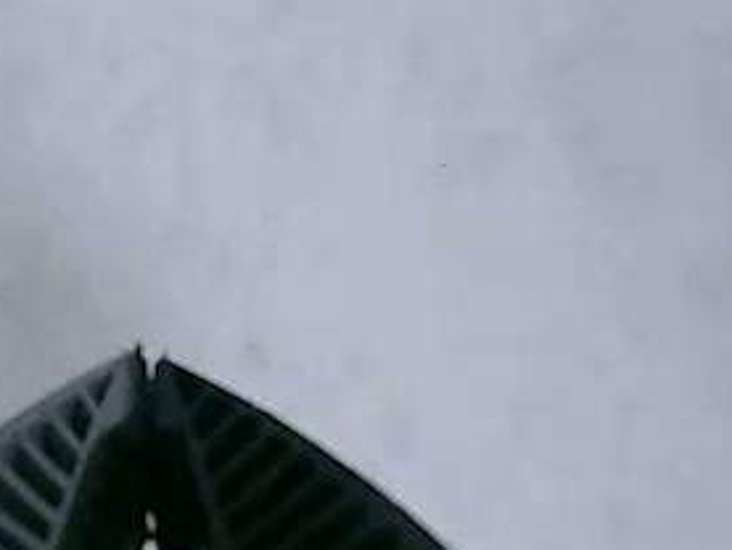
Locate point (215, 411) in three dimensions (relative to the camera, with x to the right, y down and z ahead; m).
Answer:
(-0.015, 0.014, 0.120)

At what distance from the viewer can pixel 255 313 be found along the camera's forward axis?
18.5 centimetres

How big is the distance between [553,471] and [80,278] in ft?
0.25

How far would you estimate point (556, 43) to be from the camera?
188mm

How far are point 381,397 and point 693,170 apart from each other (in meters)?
0.06

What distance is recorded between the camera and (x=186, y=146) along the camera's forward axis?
192 millimetres

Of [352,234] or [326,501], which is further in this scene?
[352,234]

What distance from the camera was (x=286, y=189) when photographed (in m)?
0.19

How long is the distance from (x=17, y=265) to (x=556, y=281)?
0.279ft

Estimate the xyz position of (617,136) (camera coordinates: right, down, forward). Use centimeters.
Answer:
(3.7, -2.1, 18.5)

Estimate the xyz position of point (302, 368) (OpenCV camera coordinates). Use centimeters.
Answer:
(-1.0, 1.4, 18.3)

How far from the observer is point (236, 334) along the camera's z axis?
0.607 feet

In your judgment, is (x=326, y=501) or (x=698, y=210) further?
(x=698, y=210)

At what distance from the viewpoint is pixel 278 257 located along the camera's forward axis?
187 millimetres

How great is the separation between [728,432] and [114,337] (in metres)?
0.09

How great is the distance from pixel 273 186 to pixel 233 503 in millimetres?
89

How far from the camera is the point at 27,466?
109mm

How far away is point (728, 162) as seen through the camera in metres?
0.18

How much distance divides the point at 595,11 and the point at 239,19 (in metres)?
0.06

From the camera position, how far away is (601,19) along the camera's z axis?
0.19 m
